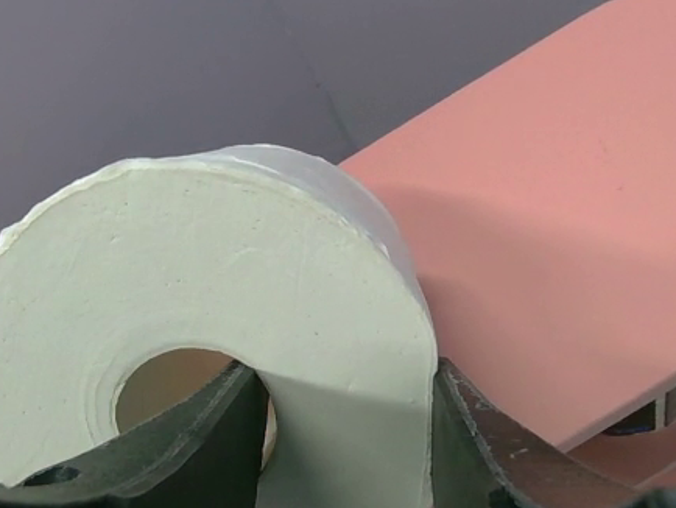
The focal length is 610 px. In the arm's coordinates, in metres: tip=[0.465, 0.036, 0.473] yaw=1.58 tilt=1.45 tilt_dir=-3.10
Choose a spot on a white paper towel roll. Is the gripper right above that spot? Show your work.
White paper towel roll: at (192, 273)
Spot straight below the gripper: (350, 366)
Error right in the image ≈ -0.018 m
Error up in the image ≈ 0.003 m
Image right, in the arm's axes = (cos(yaw), sin(yaw)) = (cos(1.58), sin(1.58)) = (-0.009, 1.000)
Image up, in the arm's axes = (-sin(yaw), cos(yaw)) = (-1.000, -0.009)
Move = error right · image right + error up · image up = -0.018 · (-0.009, 1.000) + 0.003 · (-1.000, -0.009) = (-0.003, -0.018) m
Goal = tip + move = (0.465, 0.036) + (-0.003, -0.018) = (0.462, 0.018) m
Length of the move = √((-0.003)² + (-0.018)²) = 0.018 m
Lined up (within 0.02 m)? 0.018 < 0.02, so yes
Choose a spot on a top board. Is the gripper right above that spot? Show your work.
Top board: at (626, 183)
Spot straight below the gripper: (350, 366)
Error right in the image ≈ 0.091 m
Error up in the image ≈ 0.114 m
Image right, in the arm's axes = (cos(yaw), sin(yaw)) = (cos(1.58), sin(1.58)) = (-0.009, 1.000)
Image up, in the arm's axes = (-sin(yaw), cos(yaw)) = (-1.000, -0.009)
Move = error right · image right + error up · image up = 0.091 · (-0.009, 1.000) + 0.114 · (-1.000, -0.009) = (-0.115, 0.090) m
Goal = tip + move = (0.465, 0.036) + (-0.115, 0.090) = (0.350, 0.126) m
Length of the move = √((-0.115)² + 0.090²) = 0.146 m
Lined up (within 0.02 m)? 0.146 ≥ 0.02, so no
